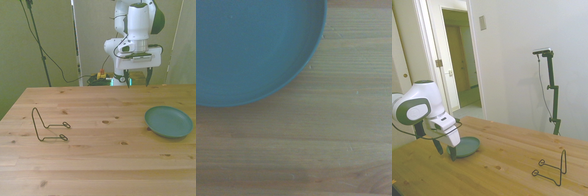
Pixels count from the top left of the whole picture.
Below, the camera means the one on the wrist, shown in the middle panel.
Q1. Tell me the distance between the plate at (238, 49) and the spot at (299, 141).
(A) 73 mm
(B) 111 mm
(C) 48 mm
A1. (B) 111 mm

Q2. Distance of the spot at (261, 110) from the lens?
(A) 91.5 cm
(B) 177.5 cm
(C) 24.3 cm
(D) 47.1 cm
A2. (C) 24.3 cm

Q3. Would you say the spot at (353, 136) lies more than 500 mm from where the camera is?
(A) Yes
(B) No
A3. (B) No

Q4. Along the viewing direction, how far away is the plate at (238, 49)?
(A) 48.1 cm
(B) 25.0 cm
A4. (B) 25.0 cm

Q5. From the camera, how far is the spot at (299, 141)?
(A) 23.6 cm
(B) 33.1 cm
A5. (A) 23.6 cm

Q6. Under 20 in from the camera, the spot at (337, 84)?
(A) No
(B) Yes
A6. (B) Yes

